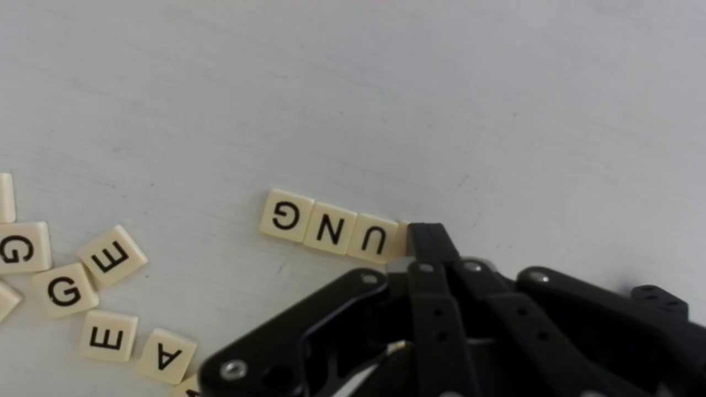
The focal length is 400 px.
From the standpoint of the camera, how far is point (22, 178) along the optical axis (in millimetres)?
154

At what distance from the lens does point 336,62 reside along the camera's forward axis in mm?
166

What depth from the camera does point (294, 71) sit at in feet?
0.538

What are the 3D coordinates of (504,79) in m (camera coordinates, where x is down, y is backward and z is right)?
(-0.054, -0.177, 0.066)

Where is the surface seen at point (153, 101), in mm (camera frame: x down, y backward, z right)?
(-39, -157, -79)

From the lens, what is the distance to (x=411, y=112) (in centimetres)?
17.3

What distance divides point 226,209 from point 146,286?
0.146 feet

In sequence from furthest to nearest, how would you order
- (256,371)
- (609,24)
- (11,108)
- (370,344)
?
(609,24), (11,108), (370,344), (256,371)

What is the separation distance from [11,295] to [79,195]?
45 mm

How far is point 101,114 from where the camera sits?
155 millimetres

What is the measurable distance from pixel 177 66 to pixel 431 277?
0.124m

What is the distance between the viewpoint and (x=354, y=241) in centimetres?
17.1

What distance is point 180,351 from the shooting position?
16.7 cm

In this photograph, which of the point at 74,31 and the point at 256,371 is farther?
the point at 74,31

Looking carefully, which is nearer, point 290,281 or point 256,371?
point 256,371

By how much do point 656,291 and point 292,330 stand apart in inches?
6.96

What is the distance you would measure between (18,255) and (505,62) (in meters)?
0.210

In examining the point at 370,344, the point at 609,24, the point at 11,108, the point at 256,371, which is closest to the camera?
the point at 256,371

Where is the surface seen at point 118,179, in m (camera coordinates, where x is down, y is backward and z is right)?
(-0.008, -0.159, -0.093)

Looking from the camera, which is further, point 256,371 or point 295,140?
point 295,140

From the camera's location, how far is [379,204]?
175 mm

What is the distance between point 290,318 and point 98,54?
0.128 m

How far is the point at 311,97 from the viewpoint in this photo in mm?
166
